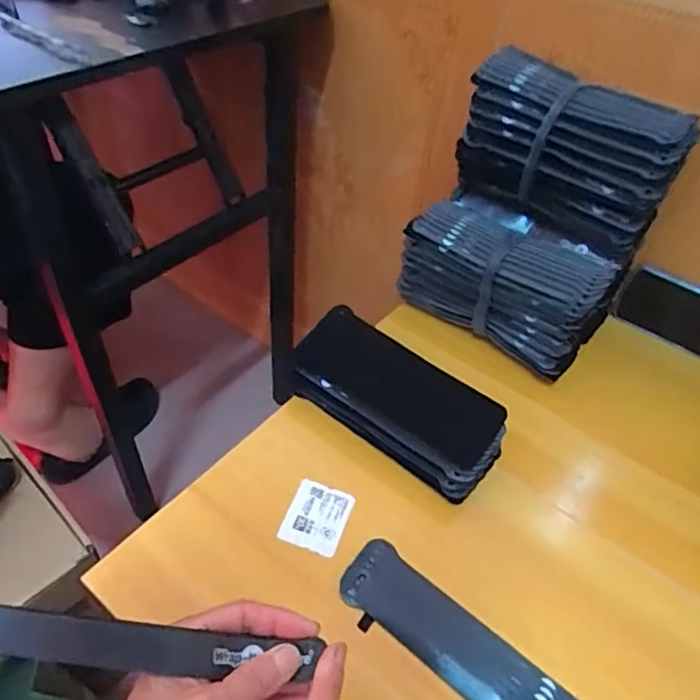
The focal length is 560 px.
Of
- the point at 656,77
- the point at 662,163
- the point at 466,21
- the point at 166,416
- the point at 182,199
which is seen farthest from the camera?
the point at 166,416

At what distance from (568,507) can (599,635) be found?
10.5 cm

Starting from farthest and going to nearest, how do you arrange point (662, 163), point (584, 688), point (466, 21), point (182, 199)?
point (182, 199)
point (466, 21)
point (662, 163)
point (584, 688)

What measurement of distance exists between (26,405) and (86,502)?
0.229 metres

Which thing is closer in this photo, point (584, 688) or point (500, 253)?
point (584, 688)

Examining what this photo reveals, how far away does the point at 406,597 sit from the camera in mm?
425

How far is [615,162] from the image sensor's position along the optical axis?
0.523 meters

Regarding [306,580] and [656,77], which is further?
[656,77]

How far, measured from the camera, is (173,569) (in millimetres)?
428

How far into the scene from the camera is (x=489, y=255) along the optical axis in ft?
1.847

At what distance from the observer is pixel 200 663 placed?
0.284 metres

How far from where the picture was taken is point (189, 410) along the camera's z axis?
1154mm

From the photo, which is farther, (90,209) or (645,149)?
(90,209)

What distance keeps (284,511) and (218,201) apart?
507mm

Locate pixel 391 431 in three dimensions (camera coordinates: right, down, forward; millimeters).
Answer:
(37, 72, 491)

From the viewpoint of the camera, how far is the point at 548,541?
1.554 ft

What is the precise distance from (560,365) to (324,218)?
0.565 m

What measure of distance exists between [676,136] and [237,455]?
479 millimetres

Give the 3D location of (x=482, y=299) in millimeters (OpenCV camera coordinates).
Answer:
(138, -52, 583)

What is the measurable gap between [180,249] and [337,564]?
437mm

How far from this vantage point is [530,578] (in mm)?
453

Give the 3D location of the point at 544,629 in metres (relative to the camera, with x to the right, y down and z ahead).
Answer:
(0.148, 0.212, 0.424)

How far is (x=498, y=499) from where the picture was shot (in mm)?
498
